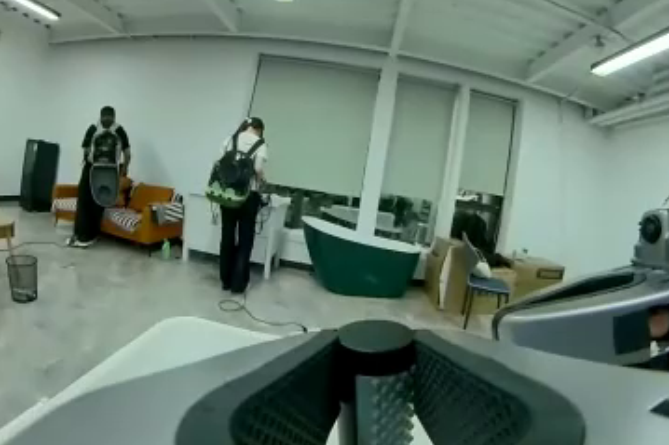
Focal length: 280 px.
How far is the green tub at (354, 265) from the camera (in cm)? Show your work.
True size ≈ 102.8 cm
Opposite edges: (308, 251), (410, 278)
Size in pixels = √((410 - 308)² + (278 - 251)²) = 106 px
Distance = focal length × true size / size in pixels = 280 × 102.8 / 106 = 271.5 cm
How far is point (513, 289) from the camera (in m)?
2.69
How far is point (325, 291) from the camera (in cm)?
256.9
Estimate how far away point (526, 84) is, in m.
3.07
